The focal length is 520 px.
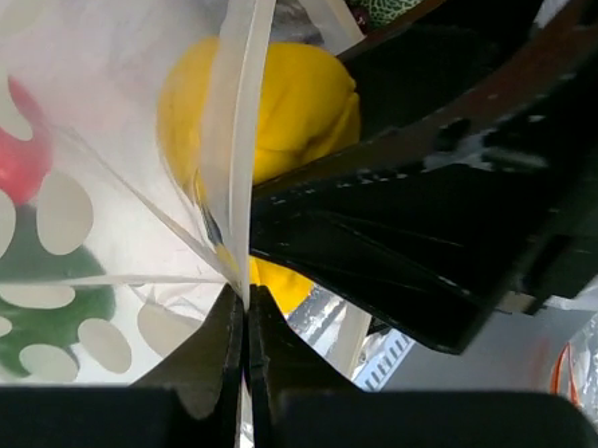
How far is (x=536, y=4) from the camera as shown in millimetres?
154

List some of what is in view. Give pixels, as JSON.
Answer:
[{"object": "zipper strip", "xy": [236, 101]}]

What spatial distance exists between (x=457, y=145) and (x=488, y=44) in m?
0.073

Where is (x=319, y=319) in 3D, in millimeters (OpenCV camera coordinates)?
(19, 90, 494)

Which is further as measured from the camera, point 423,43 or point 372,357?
point 372,357

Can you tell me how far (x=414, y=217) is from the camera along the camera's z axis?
0.134 metres

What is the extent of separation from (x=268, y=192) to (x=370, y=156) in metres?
0.032

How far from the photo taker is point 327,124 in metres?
0.158

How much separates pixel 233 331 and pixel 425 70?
111 millimetres

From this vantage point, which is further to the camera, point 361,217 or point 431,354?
point 431,354

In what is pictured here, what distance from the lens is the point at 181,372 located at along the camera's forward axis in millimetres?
82

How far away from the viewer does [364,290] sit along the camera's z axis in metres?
0.153

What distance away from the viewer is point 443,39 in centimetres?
16.4

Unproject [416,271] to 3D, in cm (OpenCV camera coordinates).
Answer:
(3.1, 1.3, 14.4)

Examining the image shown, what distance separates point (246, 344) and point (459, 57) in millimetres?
116

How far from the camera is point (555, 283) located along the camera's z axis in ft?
0.450

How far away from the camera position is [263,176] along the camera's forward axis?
14.9 centimetres

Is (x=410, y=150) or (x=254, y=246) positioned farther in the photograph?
(x=254, y=246)
